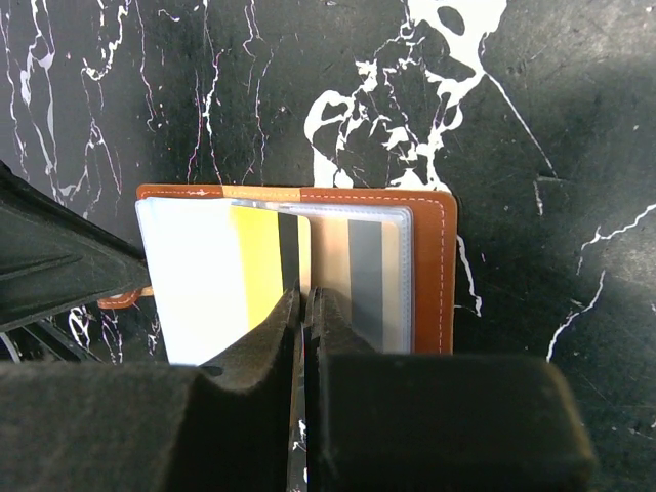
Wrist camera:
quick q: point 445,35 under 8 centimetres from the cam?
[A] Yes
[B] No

B

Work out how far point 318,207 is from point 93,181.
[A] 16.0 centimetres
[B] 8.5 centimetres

A

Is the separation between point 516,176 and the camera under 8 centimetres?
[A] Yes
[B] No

B

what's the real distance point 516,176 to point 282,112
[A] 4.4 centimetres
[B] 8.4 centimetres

B

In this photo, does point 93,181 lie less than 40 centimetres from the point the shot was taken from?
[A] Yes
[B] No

A

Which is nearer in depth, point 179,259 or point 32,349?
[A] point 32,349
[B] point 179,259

B

